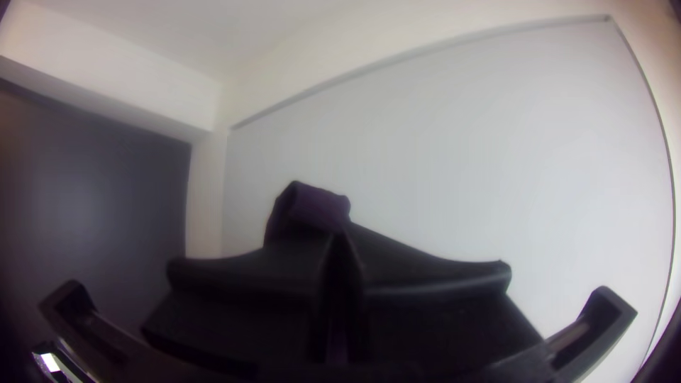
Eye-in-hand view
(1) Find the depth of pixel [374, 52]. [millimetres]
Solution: 797
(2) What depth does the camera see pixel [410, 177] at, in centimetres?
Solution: 64.5
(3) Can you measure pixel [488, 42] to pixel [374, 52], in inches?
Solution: 15.7
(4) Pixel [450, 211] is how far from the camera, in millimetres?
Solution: 564
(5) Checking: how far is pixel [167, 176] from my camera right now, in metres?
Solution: 1.383
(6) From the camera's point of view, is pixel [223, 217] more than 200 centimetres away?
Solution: nope
